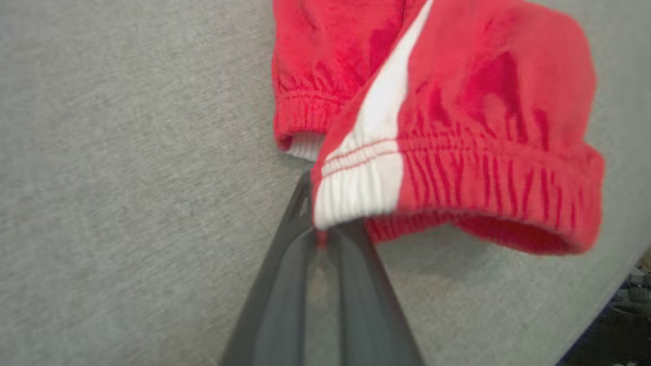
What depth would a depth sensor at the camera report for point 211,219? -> 11.2cm
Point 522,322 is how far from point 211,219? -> 14.0cm
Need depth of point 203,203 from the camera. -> 11.3cm
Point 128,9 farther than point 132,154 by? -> 2.8cm
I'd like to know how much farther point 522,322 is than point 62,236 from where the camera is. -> 2.7cm
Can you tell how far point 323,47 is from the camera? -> 10.8cm
